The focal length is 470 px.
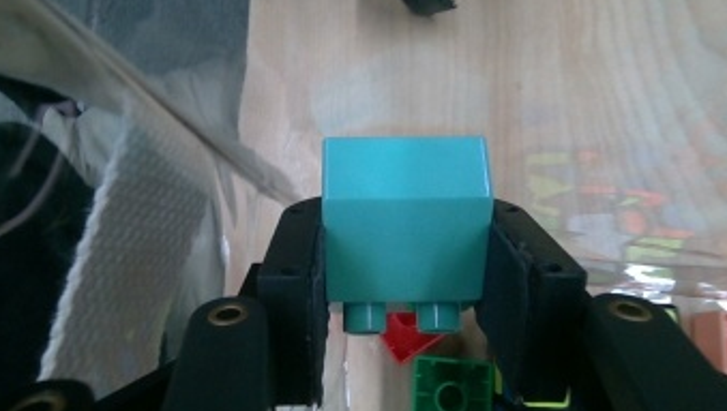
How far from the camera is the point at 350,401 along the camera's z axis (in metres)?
0.21

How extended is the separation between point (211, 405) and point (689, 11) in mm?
297

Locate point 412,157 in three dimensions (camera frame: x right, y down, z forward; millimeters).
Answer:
(11, -11, 102)

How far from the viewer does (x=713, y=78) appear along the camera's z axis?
0.23 meters

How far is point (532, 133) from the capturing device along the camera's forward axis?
0.24m

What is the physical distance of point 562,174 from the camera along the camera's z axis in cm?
22.9

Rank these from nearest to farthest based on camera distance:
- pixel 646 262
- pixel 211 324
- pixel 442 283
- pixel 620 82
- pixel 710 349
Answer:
pixel 211 324 → pixel 442 283 → pixel 710 349 → pixel 646 262 → pixel 620 82

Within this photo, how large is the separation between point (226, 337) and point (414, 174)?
5.1 centimetres

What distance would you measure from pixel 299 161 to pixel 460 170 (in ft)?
0.51

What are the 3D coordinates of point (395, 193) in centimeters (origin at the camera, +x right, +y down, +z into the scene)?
(0.7, -0.2, 9.5)

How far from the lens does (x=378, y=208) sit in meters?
0.10

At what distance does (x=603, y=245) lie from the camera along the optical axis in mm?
219

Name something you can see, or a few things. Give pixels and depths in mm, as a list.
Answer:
- green brick [453, 407]: 186 mm
- turquoise toy brick [404, 219]: 96 mm

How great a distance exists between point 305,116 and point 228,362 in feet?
0.66

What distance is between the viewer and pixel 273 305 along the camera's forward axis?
0.07 metres

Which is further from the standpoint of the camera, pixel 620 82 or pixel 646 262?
pixel 620 82

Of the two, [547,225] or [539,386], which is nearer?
[539,386]

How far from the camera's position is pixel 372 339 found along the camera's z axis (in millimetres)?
217
